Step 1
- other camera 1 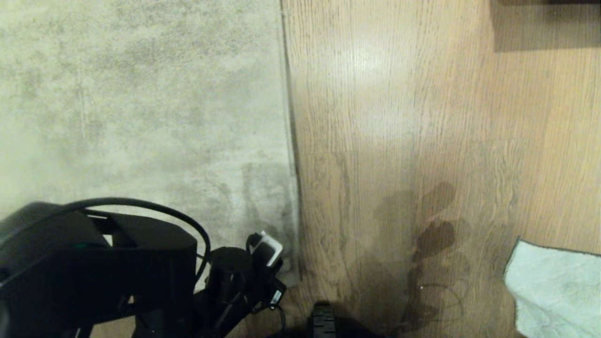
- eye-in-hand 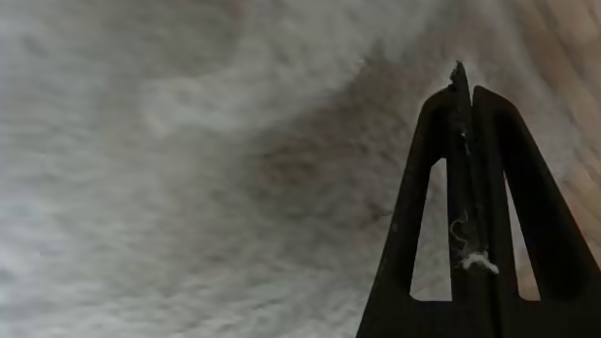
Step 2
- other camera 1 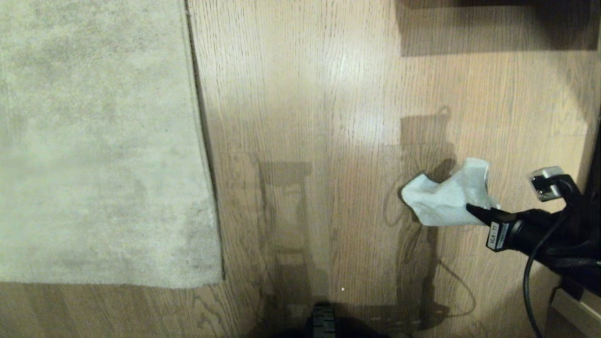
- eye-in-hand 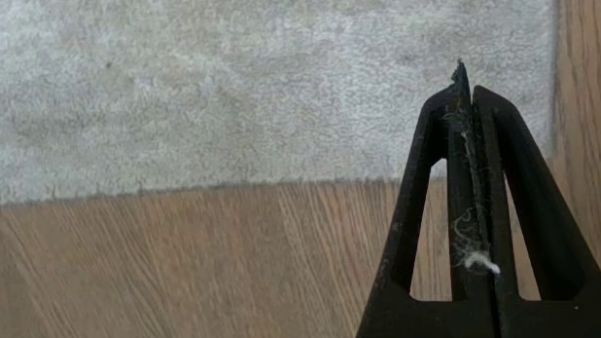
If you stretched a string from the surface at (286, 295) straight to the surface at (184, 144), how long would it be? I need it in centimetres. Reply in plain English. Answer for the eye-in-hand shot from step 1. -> Close to 7.1 centimeters.
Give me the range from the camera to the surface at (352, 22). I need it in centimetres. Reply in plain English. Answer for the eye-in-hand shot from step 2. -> It's 44.1 centimeters away.
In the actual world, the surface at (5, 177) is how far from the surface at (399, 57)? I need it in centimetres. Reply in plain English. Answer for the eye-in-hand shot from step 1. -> I'd say 10.4 centimeters.
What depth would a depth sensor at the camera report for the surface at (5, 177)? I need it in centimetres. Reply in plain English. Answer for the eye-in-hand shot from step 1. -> That's 16.1 centimeters.
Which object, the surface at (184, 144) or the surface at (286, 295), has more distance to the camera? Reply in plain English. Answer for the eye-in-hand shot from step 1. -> My answer is the surface at (286, 295).
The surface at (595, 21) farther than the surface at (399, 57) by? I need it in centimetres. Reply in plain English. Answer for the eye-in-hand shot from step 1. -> 2.9 centimeters more distance.
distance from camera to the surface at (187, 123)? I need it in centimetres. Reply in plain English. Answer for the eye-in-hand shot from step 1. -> 16.6 centimeters or so.
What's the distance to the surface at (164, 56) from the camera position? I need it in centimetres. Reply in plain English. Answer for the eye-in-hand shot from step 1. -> About 15.3 centimeters from the camera.
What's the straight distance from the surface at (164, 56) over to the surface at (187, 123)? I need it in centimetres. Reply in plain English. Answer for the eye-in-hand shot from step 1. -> About 2.0 centimeters, straight-line.
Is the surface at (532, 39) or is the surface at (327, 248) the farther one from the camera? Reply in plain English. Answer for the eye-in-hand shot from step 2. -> The surface at (327, 248) is further away.
